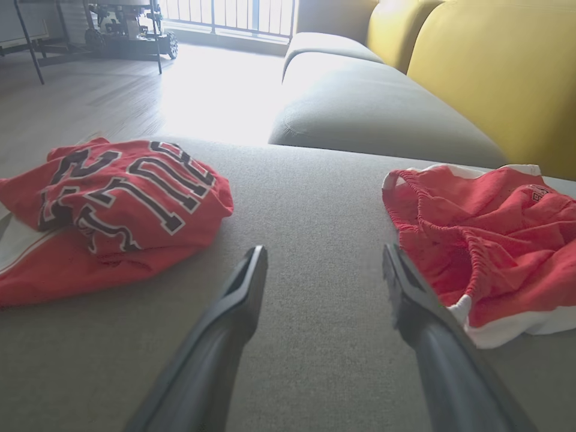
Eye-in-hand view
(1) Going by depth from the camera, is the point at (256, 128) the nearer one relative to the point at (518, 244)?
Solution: No.
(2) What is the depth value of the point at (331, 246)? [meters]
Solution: 0.257
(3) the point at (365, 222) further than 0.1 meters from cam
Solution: Yes.
